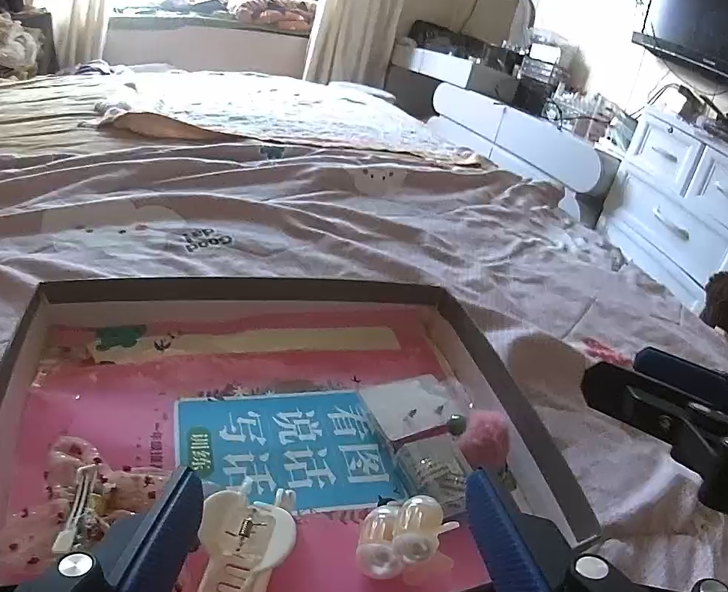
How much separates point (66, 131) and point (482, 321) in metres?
0.780

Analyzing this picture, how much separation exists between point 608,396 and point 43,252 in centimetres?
43.1

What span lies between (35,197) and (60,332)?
0.264m

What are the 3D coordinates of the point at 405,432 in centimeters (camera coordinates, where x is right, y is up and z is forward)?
(2.4, -7.7, 25.6)

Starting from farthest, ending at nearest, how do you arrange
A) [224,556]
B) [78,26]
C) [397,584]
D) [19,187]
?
[78,26]
[19,187]
[397,584]
[224,556]

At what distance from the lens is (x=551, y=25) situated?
198.2 centimetres

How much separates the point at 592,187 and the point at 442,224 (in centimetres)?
113.5

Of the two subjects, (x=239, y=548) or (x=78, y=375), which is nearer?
(x=239, y=548)

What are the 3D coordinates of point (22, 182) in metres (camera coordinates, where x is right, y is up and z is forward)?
(-0.397, 0.152, 0.427)

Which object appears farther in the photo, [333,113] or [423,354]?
[333,113]

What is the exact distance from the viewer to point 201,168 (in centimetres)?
54.7

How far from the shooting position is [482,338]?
0.318 m

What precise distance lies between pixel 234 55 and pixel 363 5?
0.810 meters

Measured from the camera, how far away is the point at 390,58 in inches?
104.75

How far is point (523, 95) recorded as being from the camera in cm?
206.0

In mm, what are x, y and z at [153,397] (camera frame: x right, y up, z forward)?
(-123, -57, 245)

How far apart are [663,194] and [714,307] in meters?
0.414

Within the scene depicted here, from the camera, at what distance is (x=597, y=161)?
4.589 feet

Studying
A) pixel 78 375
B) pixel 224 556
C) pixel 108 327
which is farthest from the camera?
pixel 108 327

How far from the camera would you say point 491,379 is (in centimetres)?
30.2

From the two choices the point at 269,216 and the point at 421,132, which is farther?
the point at 421,132

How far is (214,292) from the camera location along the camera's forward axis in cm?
30.5

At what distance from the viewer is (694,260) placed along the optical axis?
1.120 m
